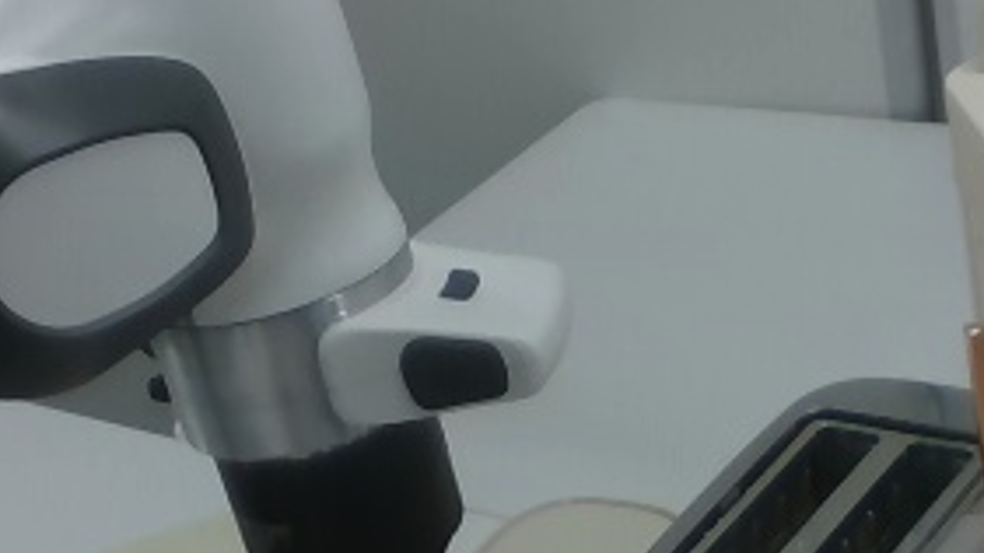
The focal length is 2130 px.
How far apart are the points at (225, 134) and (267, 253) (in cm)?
4.3
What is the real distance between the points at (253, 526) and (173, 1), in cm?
17.8
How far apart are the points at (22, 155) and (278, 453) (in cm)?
15.1
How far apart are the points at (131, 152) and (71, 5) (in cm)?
4.6
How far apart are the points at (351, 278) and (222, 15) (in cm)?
8.9
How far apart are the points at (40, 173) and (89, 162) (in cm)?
1.4
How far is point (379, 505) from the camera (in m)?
0.68
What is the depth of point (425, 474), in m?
0.69
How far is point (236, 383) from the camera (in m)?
0.65
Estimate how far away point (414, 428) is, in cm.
68.3
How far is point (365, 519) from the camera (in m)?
0.68
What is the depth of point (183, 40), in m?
0.60
